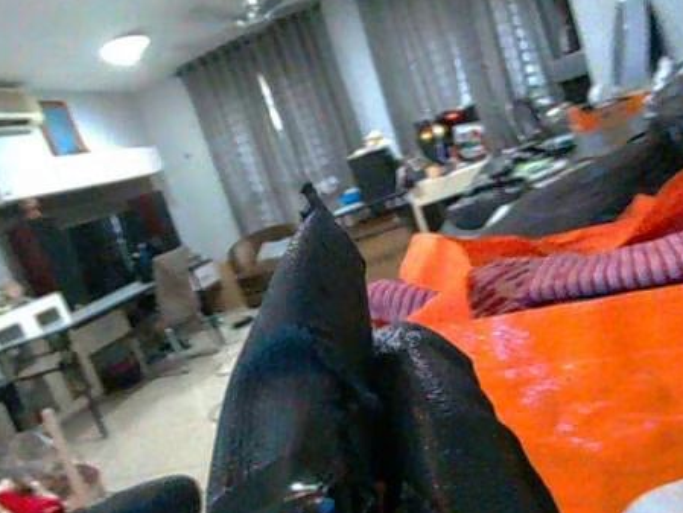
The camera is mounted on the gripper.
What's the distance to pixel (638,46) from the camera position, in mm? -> 1227
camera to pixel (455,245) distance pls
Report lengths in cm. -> 34.2
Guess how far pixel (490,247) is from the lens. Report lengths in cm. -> 45.0
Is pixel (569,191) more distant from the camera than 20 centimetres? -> yes
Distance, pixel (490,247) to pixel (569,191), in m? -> 0.100
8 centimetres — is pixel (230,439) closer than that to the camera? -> yes
